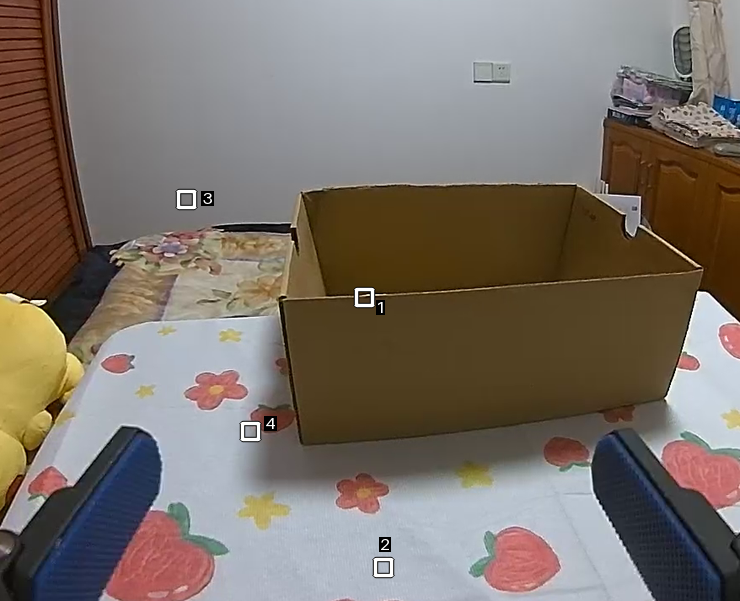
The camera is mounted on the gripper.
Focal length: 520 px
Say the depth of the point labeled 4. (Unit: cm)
38.1 cm.
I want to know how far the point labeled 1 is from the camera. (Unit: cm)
30.9 cm.
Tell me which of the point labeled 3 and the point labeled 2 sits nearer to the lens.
The point labeled 2.
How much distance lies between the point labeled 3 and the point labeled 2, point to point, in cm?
217.3 cm.
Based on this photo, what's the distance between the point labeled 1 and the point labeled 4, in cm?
15.3 cm.
